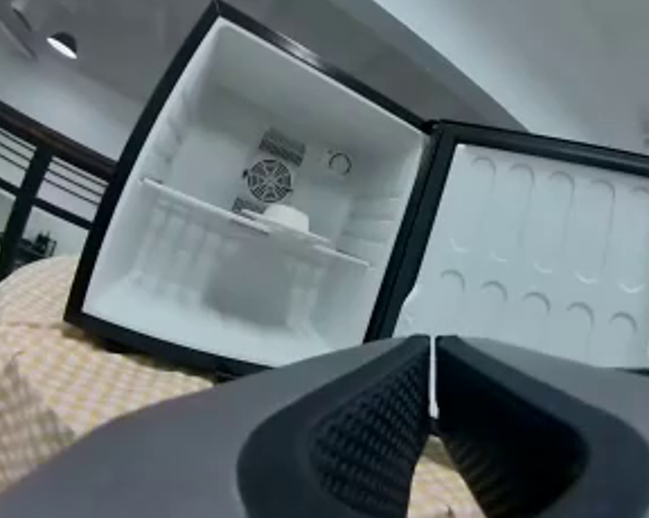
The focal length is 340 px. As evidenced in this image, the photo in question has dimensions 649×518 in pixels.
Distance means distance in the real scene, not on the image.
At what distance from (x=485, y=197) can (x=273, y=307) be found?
1.477 feet

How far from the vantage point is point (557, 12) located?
5.919ft

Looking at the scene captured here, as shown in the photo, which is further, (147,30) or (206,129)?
(147,30)

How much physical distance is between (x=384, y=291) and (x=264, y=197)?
0.299 meters

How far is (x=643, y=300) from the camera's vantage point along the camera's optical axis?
0.320 metres

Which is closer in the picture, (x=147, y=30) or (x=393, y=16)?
(x=393, y=16)

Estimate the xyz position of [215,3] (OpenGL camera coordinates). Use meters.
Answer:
(-0.172, 0.337, -0.395)

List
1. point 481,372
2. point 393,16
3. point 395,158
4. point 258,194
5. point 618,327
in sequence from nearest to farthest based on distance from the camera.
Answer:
1. point 481,372
2. point 618,327
3. point 395,158
4. point 258,194
5. point 393,16

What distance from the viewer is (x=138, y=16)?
2909mm

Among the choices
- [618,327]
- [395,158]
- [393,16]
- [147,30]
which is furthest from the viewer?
[147,30]

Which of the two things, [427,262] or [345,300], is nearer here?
[427,262]

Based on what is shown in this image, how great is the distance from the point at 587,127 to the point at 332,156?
290.5 cm

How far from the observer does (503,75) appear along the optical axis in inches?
69.35

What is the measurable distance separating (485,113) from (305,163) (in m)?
1.795

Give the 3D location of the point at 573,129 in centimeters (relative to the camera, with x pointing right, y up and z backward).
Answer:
(204.5, 101.9, -217.5)

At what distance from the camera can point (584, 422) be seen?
54 millimetres

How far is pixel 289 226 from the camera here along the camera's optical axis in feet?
1.684

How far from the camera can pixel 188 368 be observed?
484mm

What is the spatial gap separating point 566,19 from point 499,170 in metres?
2.840

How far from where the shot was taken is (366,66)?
303.4cm

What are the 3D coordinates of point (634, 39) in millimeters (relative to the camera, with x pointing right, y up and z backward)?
(2722, 1892, -1786)

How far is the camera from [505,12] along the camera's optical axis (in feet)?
5.547

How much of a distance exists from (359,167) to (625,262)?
0.527 metres
